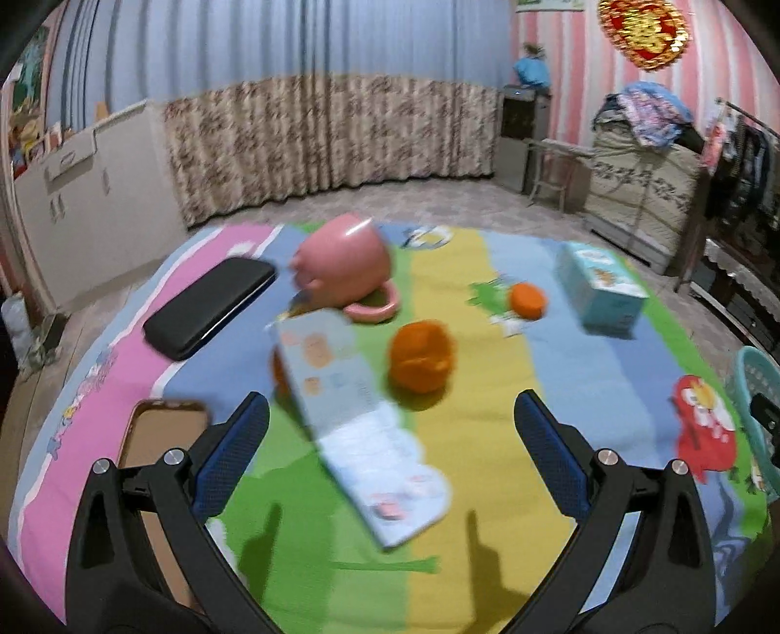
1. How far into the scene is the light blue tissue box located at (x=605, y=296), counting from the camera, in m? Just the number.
0.231
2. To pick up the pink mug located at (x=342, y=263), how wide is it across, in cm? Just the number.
8.0
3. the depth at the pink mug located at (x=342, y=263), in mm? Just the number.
240
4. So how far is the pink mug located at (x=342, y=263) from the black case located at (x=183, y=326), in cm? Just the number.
15.8
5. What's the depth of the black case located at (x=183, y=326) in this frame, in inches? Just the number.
8.9
